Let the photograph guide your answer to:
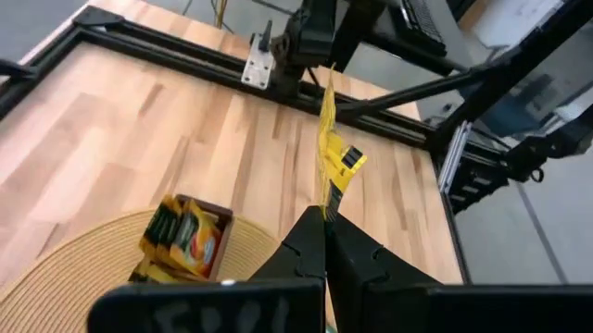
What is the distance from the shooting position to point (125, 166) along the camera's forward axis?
416mm

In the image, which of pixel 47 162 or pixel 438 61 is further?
pixel 438 61

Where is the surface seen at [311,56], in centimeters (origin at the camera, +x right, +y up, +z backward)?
(2.2, 19.2, -51.1)

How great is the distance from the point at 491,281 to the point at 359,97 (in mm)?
1541

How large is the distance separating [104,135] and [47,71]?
0.470 feet

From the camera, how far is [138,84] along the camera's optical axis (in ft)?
1.657

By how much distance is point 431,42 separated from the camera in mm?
820

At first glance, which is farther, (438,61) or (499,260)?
(499,260)

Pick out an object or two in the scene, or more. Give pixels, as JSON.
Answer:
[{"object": "yellow tea sachet", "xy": [331, 153]}]

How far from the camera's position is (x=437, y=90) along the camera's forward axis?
1.793 feet

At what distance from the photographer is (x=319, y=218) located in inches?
3.77

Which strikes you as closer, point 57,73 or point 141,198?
point 141,198

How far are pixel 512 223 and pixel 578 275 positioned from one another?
1.621ft

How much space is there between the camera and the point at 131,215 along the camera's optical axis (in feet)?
1.242

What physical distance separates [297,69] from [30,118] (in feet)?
1.348

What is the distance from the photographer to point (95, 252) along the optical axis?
1.125ft

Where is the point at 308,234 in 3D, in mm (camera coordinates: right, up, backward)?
(2, -18, -82)

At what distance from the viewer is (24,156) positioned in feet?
1.235
